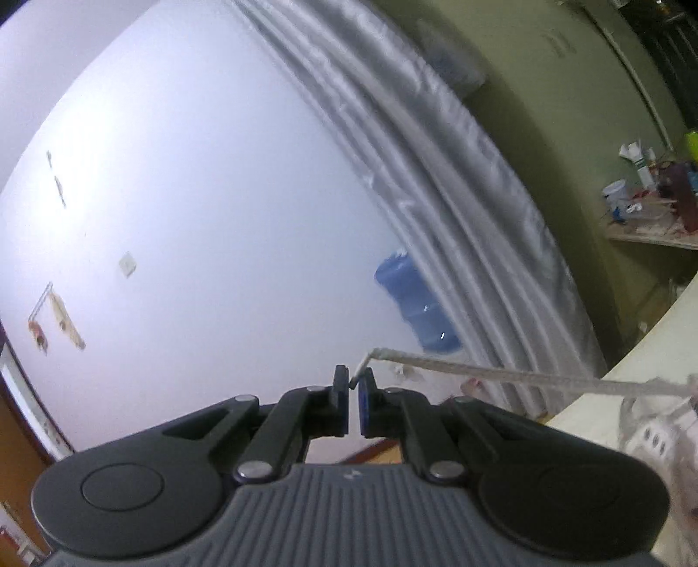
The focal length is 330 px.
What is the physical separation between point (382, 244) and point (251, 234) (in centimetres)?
52.5

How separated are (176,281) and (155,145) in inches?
25.19

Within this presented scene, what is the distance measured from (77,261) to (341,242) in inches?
55.43

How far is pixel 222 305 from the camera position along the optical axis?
1.310 metres

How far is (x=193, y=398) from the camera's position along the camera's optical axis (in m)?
1.405

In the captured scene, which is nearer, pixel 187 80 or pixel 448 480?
pixel 448 480

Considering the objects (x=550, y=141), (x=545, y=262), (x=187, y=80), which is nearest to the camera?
(x=545, y=262)

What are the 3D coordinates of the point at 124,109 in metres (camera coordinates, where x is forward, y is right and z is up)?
(1.093, -1.106, 0.933)

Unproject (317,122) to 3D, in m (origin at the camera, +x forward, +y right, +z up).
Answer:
(1.140, -0.132, 0.698)

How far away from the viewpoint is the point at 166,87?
3.557ft

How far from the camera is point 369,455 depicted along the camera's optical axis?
4.808 ft

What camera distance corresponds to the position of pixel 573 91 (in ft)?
2.384

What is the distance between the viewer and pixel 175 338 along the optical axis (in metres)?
1.344

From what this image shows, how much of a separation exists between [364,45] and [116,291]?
1485 mm

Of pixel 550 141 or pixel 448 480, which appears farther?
pixel 550 141

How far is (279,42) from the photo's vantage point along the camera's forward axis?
0.799m

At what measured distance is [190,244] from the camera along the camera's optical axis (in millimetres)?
1253

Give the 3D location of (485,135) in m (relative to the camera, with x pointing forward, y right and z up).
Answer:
(0.610, 0.300, 0.365)

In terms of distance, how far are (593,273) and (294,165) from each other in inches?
47.19

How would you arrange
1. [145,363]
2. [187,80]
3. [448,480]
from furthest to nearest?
[145,363] → [187,80] → [448,480]

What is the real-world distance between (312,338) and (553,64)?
55.77 inches

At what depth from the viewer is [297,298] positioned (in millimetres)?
1301
